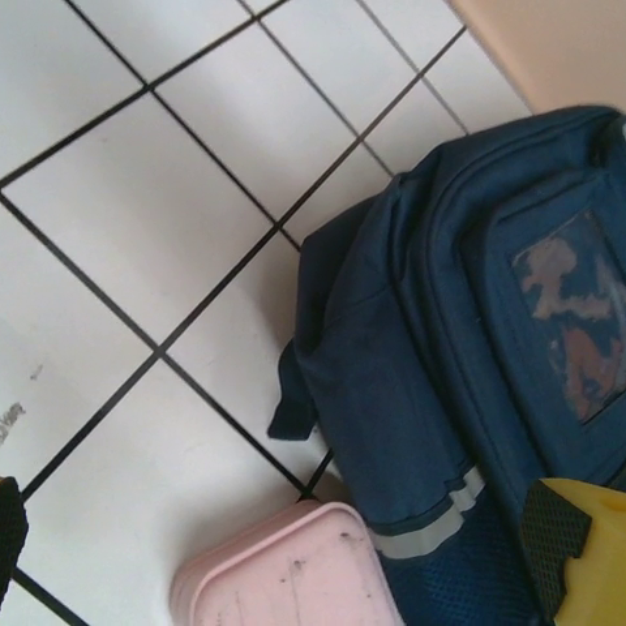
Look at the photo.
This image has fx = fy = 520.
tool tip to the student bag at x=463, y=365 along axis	10.5 centimeters
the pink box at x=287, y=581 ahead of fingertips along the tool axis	8.2 centimeters
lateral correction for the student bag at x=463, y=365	right
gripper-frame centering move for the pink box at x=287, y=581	right: 0.8 centimeters, down: 13.3 centimeters
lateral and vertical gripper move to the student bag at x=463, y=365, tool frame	right: 7.6 centimeters, down: 3.5 centimeters
